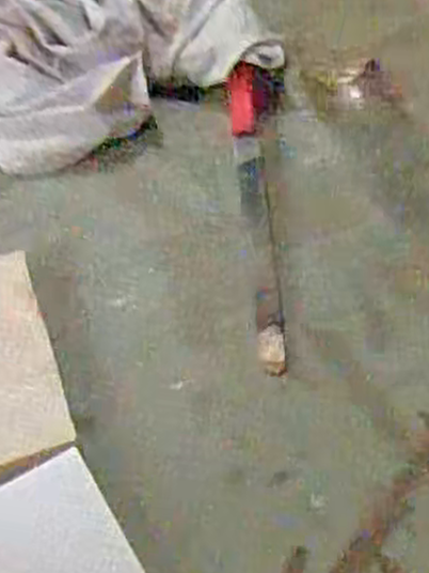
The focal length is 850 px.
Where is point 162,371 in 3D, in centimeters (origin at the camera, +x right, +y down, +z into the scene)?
(-3.5, 5.7, 57.3)

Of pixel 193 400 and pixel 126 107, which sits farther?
pixel 126 107

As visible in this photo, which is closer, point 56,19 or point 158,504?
point 158,504

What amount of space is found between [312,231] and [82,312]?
0.18m

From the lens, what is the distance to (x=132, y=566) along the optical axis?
497 mm

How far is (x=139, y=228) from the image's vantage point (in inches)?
25.48

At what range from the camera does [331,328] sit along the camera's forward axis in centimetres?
59.1

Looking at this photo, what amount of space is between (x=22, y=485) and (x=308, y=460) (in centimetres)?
17.9

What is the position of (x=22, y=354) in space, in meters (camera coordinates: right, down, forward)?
(-0.129, 0.047, 0.590)

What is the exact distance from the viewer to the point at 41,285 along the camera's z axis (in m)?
0.62

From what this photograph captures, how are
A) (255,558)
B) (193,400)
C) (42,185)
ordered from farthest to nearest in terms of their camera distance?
1. (42,185)
2. (193,400)
3. (255,558)

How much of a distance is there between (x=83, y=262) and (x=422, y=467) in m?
0.28

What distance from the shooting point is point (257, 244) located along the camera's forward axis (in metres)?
0.63

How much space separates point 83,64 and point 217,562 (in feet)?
1.32

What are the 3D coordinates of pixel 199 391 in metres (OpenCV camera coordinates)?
(-0.010, 0.070, 0.563)

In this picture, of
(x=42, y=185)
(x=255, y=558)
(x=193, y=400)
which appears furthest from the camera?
(x=42, y=185)

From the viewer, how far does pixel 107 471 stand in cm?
53.0

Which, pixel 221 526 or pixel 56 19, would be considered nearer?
pixel 221 526

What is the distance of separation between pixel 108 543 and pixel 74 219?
25.6 cm

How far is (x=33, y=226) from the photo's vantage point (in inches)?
25.99

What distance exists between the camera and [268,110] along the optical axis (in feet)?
2.25

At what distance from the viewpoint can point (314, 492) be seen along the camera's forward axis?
0.52 meters

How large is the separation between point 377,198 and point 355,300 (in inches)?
3.70
